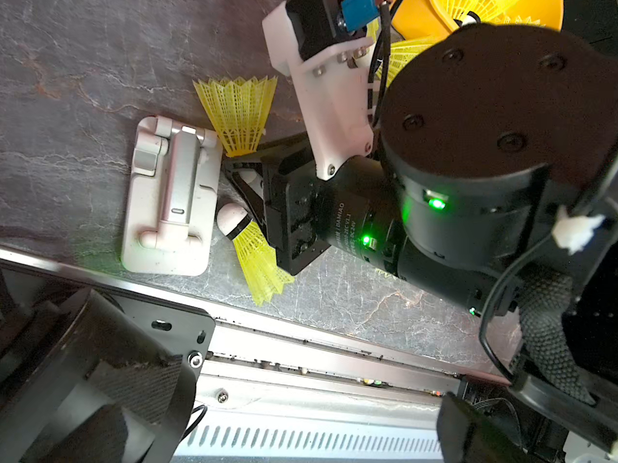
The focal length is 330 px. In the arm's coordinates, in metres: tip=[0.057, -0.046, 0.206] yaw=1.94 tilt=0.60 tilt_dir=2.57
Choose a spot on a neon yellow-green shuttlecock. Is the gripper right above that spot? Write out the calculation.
Neon yellow-green shuttlecock: pixel (236, 101)
Spot straight below the gripper: (167, 274)
Error right in the picture ~ 0.053 m
Error up in the picture ~ 0.123 m
Picture right, in the arm's axes = (cos(yaw), sin(yaw)) = (cos(1.94), sin(1.94)) = (-0.361, 0.933)
Picture up, in the arm's axes = (-sin(yaw), cos(yaw)) = (-0.933, -0.361)
Move = error right * picture right + error up * picture up = 0.053 * (-0.361, 0.933) + 0.123 * (-0.933, -0.361) = (-0.134, 0.005) m
New position = tip + move = (0.057, -0.046) + (-0.134, 0.005) = (-0.077, -0.041) m
Length of the move = sqrt((-0.134)**2 + 0.005**2) = 0.134 m
Lined up (within 0.02 m)? 0.134 >= 0.02, so no
